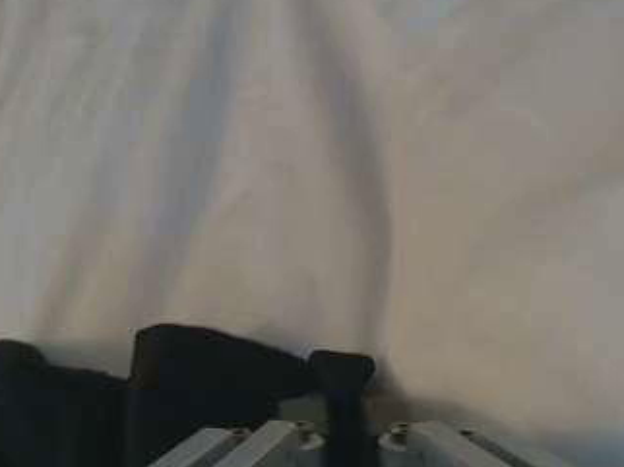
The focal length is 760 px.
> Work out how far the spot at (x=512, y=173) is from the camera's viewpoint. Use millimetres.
202
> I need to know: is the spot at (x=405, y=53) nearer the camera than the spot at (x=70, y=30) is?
yes
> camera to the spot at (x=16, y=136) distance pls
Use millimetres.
525
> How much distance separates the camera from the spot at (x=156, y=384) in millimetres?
225
